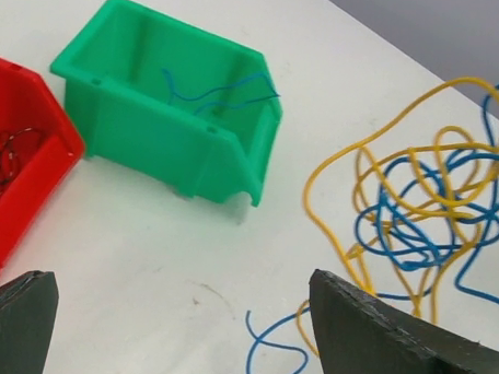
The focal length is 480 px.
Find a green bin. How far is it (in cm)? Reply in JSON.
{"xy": [151, 104], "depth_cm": 33.6}
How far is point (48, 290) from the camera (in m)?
0.14
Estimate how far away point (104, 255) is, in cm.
34.8
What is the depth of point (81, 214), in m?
0.36
